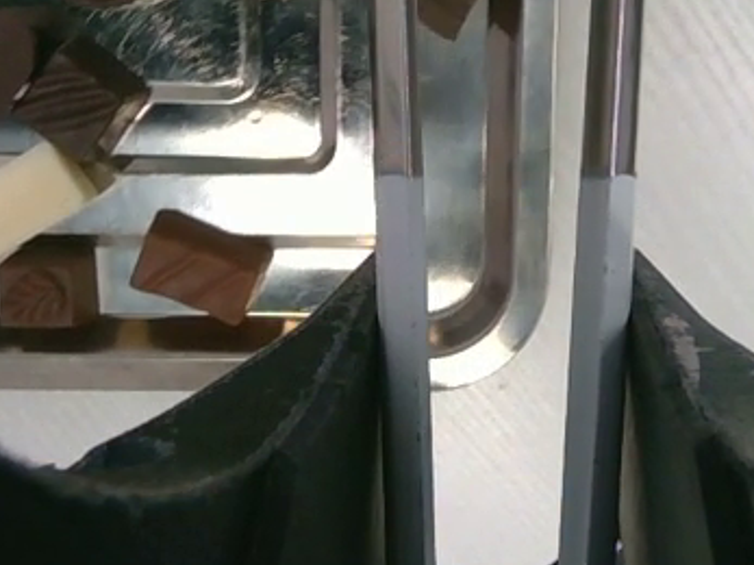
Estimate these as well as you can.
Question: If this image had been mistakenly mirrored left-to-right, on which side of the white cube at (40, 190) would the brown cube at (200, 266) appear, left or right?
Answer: left

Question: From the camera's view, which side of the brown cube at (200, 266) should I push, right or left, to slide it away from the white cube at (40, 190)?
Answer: left

